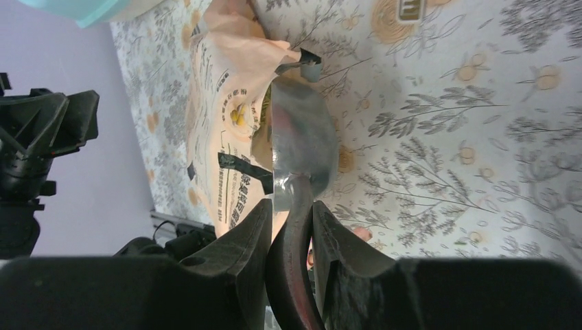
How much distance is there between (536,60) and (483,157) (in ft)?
0.233

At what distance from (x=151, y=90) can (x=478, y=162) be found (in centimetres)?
63.7

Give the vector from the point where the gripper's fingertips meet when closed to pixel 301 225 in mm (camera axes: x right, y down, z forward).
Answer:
(4, 5, -28)

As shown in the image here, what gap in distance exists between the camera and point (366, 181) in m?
0.303

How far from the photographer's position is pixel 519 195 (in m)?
0.212

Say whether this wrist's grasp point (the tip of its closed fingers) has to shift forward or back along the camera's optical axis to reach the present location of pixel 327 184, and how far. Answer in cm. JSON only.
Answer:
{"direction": "forward", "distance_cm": 2.0}

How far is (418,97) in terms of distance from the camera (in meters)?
0.248

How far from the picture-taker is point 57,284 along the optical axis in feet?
0.104

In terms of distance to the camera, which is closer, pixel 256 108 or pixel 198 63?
pixel 256 108

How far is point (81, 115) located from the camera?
1.236 feet

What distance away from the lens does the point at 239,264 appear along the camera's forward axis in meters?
0.070

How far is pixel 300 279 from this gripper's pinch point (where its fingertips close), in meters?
0.052

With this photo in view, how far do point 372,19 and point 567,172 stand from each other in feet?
0.609

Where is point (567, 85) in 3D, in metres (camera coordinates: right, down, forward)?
(0.169, -0.051, 0.182)

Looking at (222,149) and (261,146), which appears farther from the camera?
(222,149)

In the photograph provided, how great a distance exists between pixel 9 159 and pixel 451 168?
1.669ft

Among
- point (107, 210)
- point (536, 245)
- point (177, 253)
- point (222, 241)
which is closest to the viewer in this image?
point (222, 241)

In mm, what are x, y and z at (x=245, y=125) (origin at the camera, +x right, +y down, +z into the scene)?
(-38, -33, 232)

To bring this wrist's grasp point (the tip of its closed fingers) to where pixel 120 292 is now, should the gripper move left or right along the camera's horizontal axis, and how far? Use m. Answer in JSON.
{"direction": "left", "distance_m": 0.018}

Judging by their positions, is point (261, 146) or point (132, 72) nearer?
point (261, 146)

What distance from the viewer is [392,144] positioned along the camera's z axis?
274 mm

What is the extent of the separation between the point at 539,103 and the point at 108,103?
0.878m

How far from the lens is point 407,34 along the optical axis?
242mm

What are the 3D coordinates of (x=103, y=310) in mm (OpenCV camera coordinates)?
(-19, 15, 30)

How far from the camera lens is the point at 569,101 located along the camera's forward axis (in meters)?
0.183

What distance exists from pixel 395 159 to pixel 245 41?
17.0cm

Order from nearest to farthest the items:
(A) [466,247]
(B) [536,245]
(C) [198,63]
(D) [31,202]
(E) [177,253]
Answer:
1. (B) [536,245]
2. (A) [466,247]
3. (C) [198,63]
4. (D) [31,202]
5. (E) [177,253]
